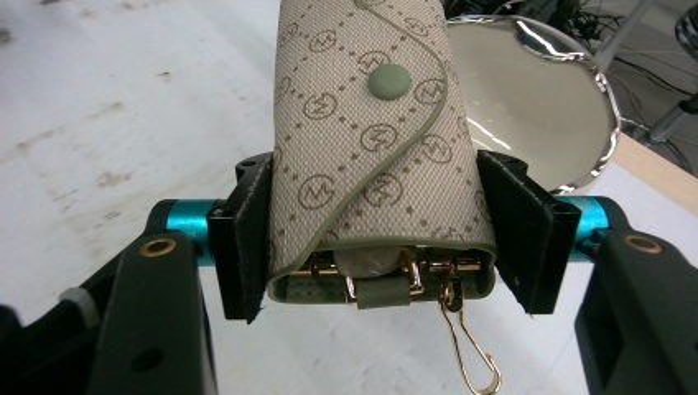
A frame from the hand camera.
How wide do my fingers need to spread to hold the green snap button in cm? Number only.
1.2

